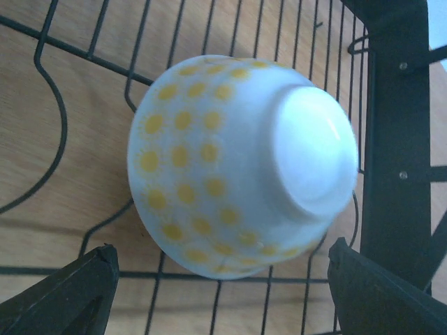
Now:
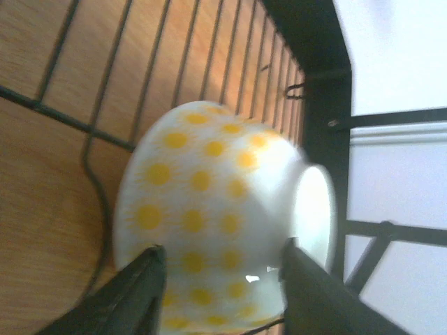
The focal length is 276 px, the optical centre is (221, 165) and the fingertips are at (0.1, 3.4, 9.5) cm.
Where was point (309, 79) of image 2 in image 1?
[371, 27]
